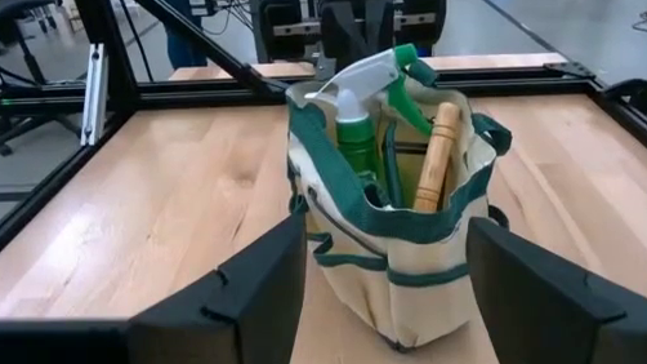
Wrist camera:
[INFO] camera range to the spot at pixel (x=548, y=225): 390 millimetres
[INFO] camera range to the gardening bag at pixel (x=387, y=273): 233 millimetres
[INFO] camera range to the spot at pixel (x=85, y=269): 396 millimetres
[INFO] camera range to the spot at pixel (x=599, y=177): 444 millimetres
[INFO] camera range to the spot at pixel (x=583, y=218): 394 millimetres
